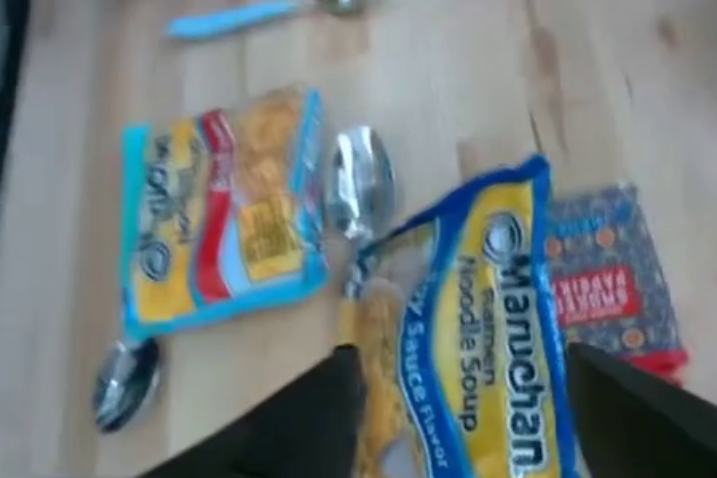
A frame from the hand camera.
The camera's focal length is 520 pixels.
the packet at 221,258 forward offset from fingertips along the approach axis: 15 centimeters
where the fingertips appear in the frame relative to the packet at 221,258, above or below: below
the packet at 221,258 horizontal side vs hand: left
